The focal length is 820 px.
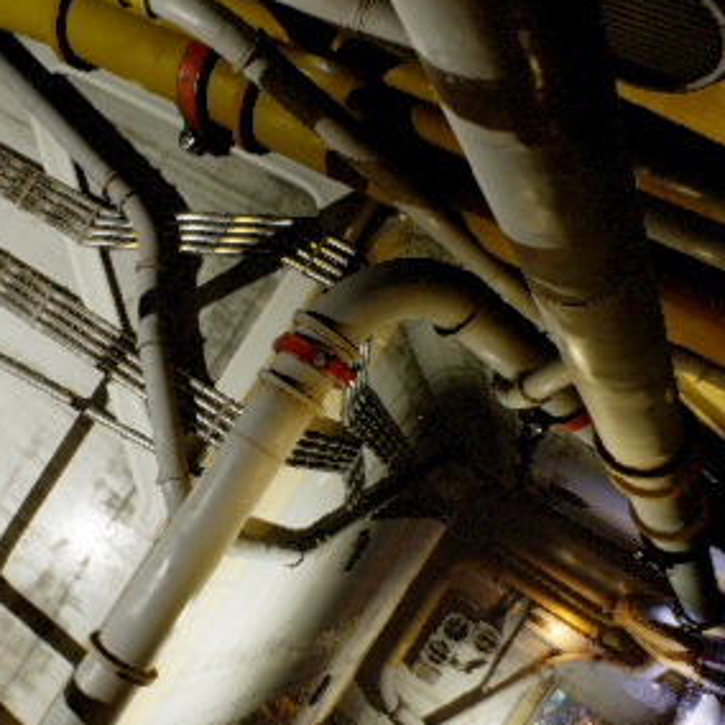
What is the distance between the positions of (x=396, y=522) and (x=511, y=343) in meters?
9.48

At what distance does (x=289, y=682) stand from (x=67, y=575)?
9.32 meters

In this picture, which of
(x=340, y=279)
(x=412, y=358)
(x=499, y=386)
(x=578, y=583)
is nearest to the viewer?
(x=340, y=279)

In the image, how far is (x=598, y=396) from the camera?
458 cm

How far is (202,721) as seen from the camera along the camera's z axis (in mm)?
10857

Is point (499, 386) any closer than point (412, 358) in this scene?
Yes

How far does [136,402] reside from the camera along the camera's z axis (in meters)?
7.08

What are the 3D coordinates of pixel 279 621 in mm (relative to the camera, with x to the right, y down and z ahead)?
(-1260, 3857, 11789)

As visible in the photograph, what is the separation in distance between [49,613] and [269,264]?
366cm

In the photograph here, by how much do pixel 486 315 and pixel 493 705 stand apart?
1807 centimetres

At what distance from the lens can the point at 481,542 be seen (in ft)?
78.4

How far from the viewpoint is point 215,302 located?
24.0ft

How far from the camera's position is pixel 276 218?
727 cm

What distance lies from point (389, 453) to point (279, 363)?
18.3 feet

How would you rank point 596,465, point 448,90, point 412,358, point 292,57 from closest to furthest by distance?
1. point 448,90
2. point 292,57
3. point 412,358
4. point 596,465

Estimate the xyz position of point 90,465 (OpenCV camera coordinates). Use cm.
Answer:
(-248, 95, 709)

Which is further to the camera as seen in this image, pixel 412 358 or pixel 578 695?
pixel 578 695

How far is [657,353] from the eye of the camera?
14.1 ft

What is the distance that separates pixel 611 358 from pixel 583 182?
1.41 meters

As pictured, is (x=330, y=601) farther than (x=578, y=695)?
No

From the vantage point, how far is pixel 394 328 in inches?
368

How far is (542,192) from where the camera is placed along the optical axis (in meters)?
2.88

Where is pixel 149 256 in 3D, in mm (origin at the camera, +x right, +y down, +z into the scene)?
(-1913, -923, 7129)
